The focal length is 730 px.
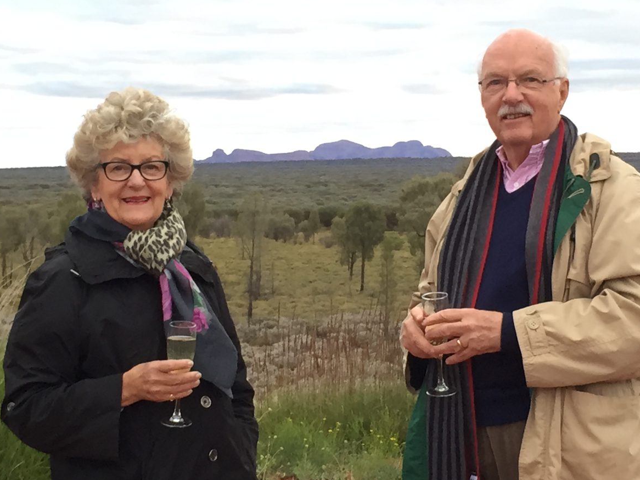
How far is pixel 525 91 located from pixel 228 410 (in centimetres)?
157

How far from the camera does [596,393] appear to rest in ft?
7.93

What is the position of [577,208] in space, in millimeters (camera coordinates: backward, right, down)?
(-2436, 864, -107)

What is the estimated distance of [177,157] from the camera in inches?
97.8

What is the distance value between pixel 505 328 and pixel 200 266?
109cm

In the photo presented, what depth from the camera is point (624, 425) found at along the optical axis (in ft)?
7.75

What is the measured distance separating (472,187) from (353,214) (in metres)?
20.8

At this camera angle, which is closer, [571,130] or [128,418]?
[128,418]

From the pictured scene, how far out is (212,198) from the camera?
3893 cm

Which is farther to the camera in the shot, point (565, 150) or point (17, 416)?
point (565, 150)

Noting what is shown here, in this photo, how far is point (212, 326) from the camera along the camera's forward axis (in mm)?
2479

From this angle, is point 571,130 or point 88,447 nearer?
point 88,447

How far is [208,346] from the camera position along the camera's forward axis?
8.04ft

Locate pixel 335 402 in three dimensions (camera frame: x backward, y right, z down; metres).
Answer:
(-5.77, 0.12, 1.30)

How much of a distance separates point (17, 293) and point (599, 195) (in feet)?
12.7

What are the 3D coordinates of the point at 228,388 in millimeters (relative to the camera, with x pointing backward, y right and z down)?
(-2471, -311, 506)

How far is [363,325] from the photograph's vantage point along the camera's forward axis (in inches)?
384

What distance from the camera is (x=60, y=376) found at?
2.18 metres

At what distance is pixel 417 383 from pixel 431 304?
0.56 m

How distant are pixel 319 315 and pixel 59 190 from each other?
13737 millimetres

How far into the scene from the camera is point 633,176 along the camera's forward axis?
7.95 feet
